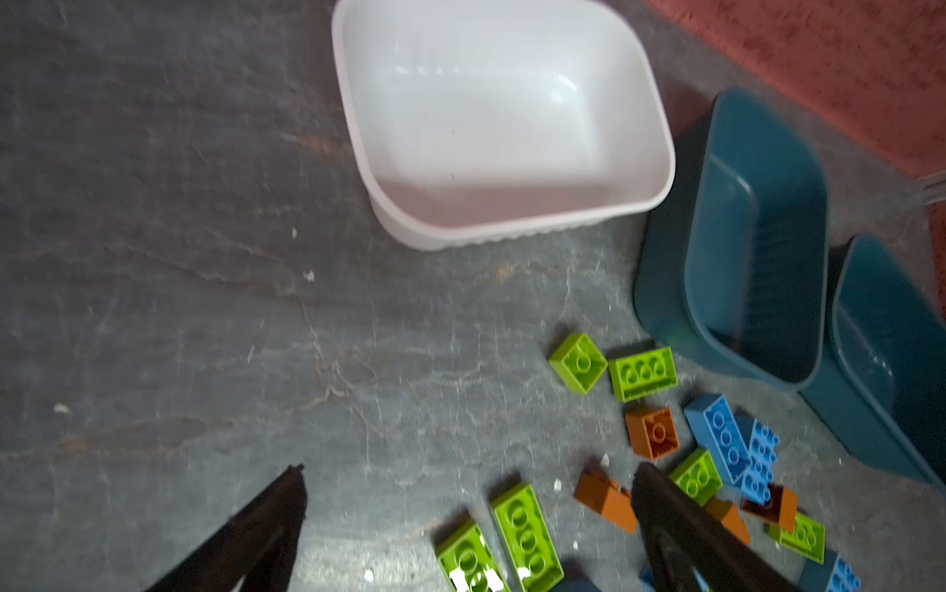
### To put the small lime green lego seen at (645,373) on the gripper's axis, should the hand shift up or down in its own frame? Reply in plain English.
Shift down.

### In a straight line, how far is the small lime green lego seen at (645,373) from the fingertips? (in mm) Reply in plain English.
Around 256 millimeters, I'd say.

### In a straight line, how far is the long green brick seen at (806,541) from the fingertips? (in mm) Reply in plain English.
Around 431 millimeters, I'd say.

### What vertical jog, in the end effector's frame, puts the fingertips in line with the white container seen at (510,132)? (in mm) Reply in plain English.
Shift 75 millimeters up.

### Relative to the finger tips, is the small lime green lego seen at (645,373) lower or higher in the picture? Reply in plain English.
In the picture, the small lime green lego seen at (645,373) appears higher than the finger tips.

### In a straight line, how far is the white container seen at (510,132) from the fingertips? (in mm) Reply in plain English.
Around 272 millimeters, I'd say.

